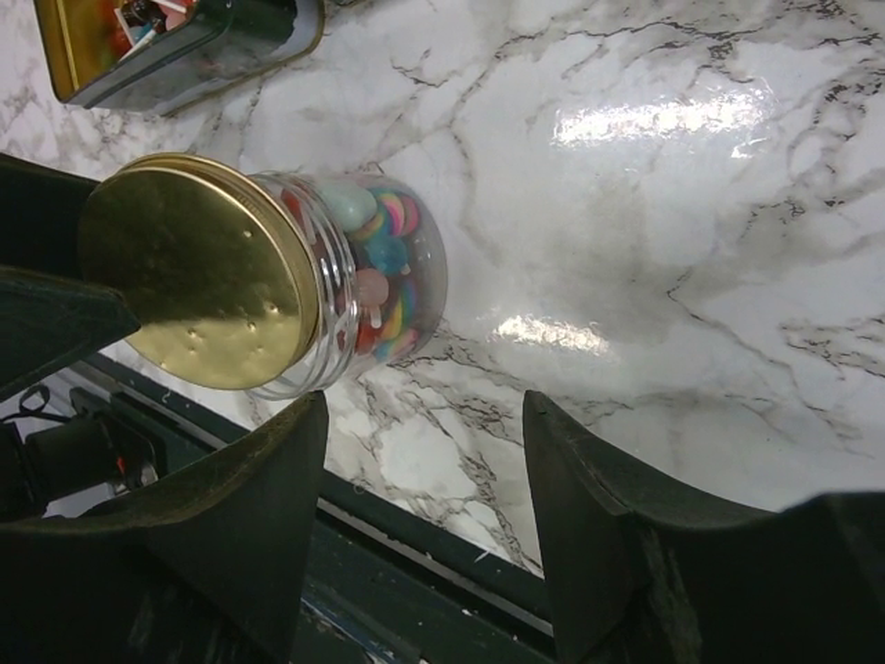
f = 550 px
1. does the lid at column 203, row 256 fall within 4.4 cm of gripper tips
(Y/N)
N.
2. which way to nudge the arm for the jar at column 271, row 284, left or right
left
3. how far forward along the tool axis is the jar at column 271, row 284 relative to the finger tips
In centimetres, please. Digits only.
3.6
